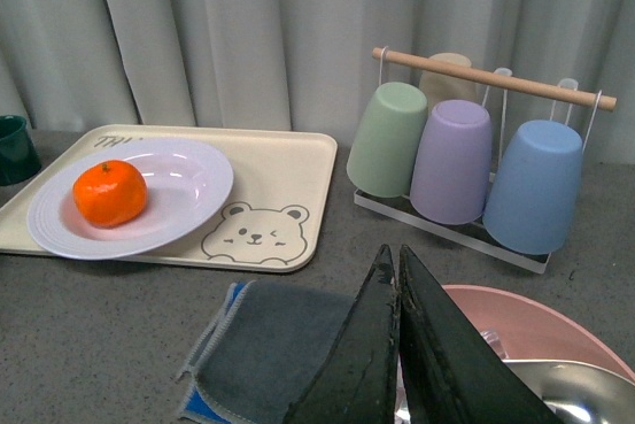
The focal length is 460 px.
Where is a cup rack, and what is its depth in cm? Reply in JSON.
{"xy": [471, 234], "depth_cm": 49.3}
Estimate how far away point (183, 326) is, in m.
0.416
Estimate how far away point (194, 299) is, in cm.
44.3
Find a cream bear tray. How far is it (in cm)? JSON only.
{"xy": [281, 168], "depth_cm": 63.1}
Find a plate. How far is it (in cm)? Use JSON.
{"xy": [187, 174], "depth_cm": 60.6}
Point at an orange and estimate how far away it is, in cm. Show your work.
Location: (110, 191)
Edge pixels: (96, 166), (125, 222)
Apparent size = √((125 - 96)² + (222 - 166)²) = 63 px
Actual size ≈ 7.1 cm
Distance = focal length · actual size / apparent size = 460 · 7.1 / 63 = 51.8 cm
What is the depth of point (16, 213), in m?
0.551
